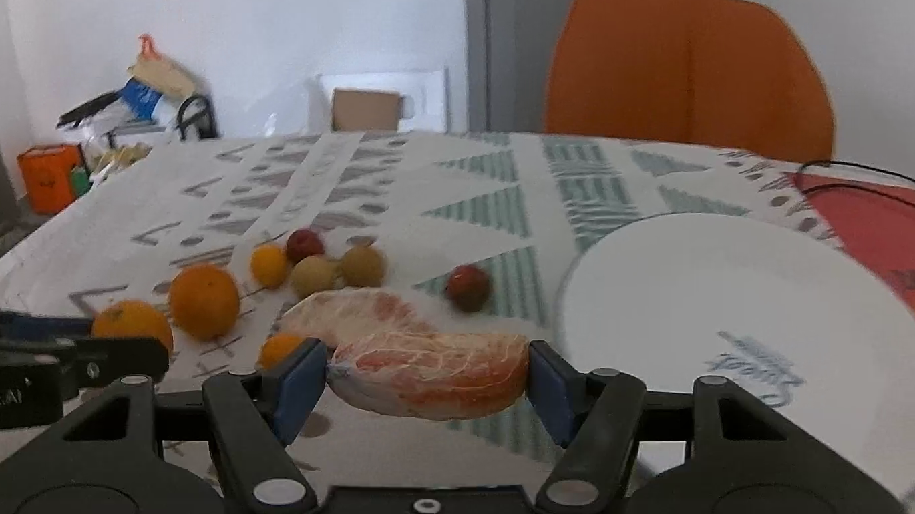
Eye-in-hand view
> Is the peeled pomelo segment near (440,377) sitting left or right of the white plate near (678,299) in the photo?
left
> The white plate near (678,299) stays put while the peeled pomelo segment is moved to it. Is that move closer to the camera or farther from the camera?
farther
